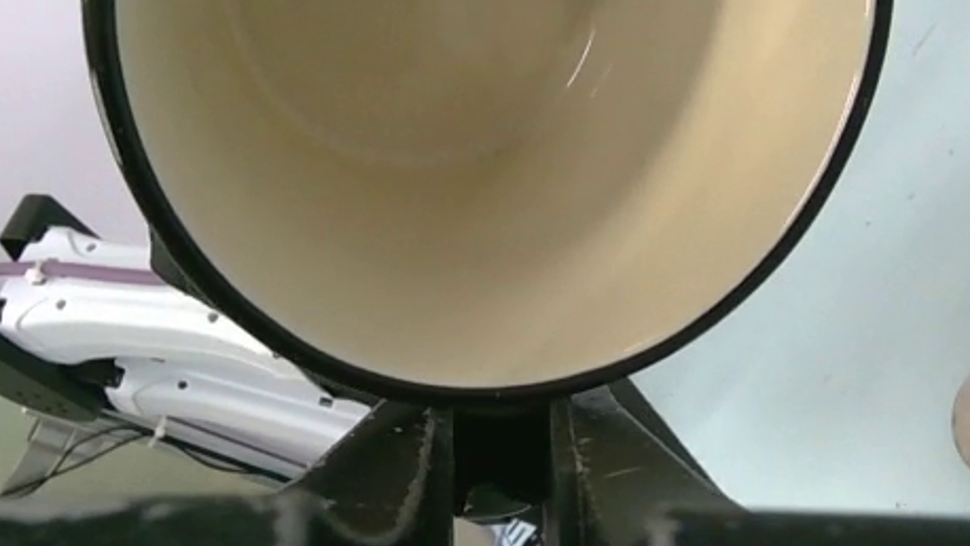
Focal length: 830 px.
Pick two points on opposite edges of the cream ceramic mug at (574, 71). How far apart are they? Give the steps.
Real size ≈ 9.0 cm
Endpoints: (94, 71), (877, 71)
Size in pixels = 877 − 94 = 783 px
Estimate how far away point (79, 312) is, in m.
0.422
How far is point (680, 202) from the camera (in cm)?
12.2
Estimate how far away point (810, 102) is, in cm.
11.0
